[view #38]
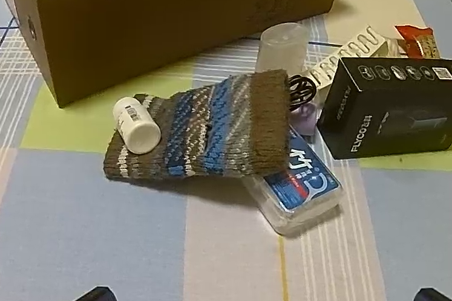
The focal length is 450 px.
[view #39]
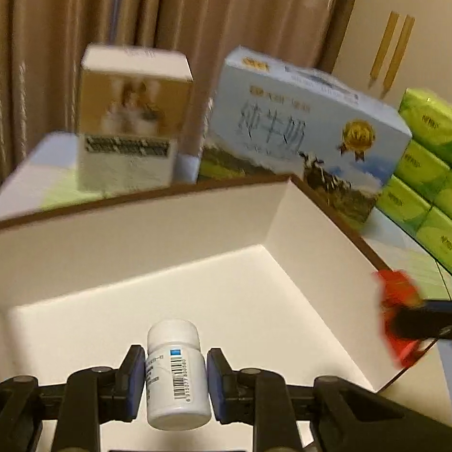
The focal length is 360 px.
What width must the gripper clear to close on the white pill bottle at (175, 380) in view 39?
0.022 metres or so.
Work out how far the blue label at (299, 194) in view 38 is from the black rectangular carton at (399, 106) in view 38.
Close to 0.113 metres.
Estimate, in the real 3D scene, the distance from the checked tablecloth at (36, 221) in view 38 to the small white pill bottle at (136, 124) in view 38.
Roughly 0.106 metres in a straight line.
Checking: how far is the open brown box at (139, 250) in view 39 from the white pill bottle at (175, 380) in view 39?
Roughly 0.248 metres in a straight line.
